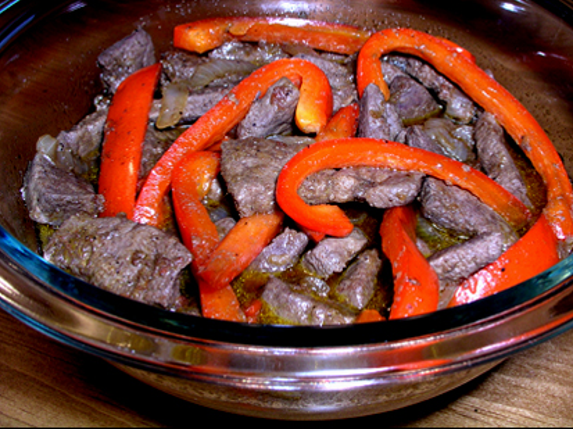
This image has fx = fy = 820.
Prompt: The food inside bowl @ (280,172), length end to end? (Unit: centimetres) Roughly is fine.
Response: 17 cm.

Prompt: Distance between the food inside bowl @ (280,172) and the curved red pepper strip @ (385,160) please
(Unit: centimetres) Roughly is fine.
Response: 3 cm.

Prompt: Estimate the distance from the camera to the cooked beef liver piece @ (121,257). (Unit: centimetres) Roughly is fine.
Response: 24 cm.

